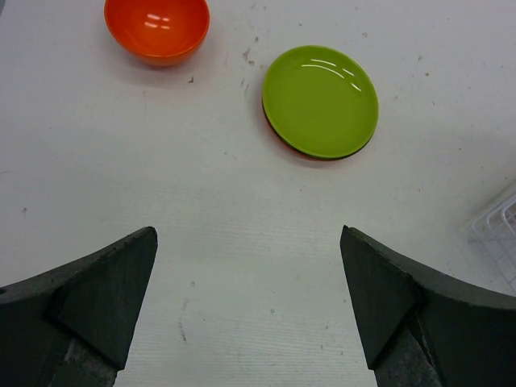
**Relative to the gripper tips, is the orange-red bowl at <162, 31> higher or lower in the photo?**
Higher.

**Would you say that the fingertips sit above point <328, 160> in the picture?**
Nope.

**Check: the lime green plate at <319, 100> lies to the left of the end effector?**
Nope.

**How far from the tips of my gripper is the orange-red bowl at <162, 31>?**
34.4 cm.

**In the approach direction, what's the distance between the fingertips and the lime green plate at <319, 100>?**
28.0 cm.

